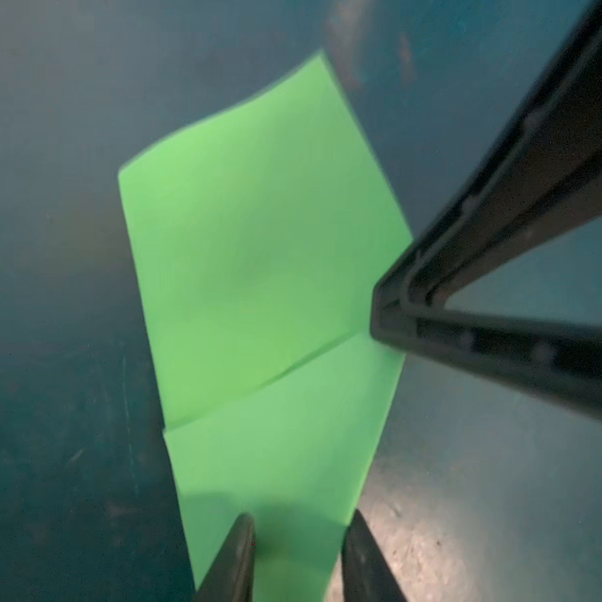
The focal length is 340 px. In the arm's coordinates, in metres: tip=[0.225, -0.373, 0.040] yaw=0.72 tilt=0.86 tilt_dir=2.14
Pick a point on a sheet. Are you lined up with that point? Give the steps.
Sheet: at (264, 261)
Spot straight below the gripper: (281, 498)
Gap right in the picture ≈ -0.010 m
Gap up in the picture ≈ 0.084 m
Picture right, in the arm's axes = (cos(yaw), sin(yaw)) = (cos(0.72), sin(0.72)) = (0.752, 0.659)
Picture up, in the arm's axes = (-sin(yaw), cos(yaw)) = (-0.659, 0.752)
Move = gap right × picture right + gap up × picture up = -0.010 × (0.752, 0.659) + 0.084 × (-0.659, 0.752) = (-0.063, 0.057) m
Goal = tip + move = (0.225, -0.373) + (-0.063, 0.057) = (0.162, -0.316) m
Length of the move = √((-0.063)² + 0.057²) = 0.085 m
Lined up (within 0.02 m)? 0.085 ≥ 0.02, so no
